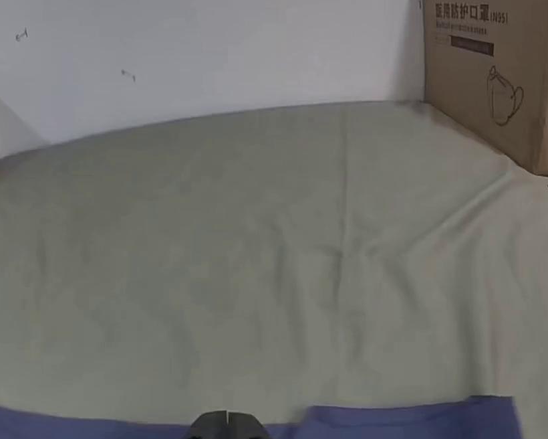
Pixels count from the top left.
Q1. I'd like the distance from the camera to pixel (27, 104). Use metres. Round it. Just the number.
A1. 1.08

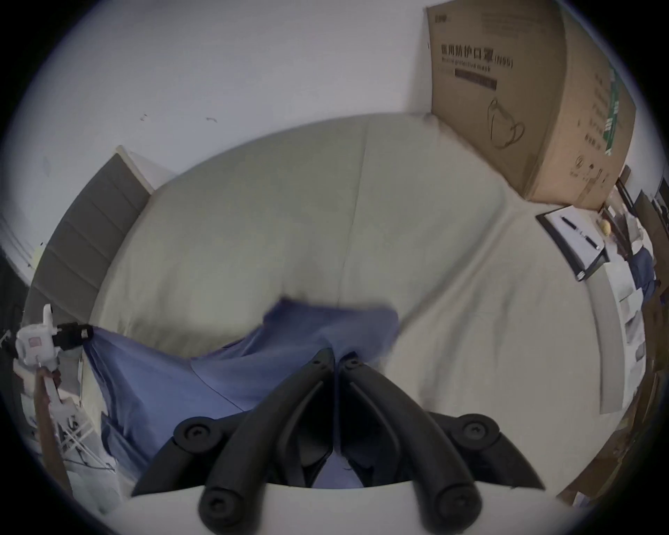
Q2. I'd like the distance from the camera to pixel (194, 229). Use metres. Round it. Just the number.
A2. 0.41

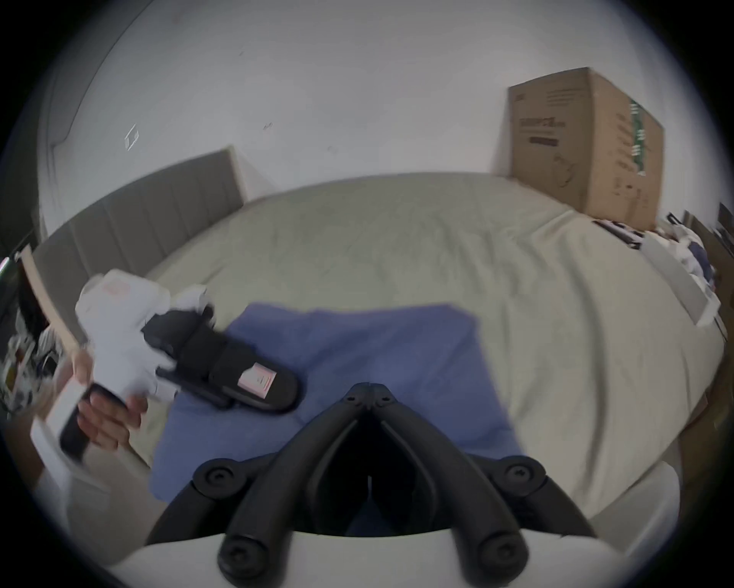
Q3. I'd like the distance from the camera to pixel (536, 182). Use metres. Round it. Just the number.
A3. 0.66

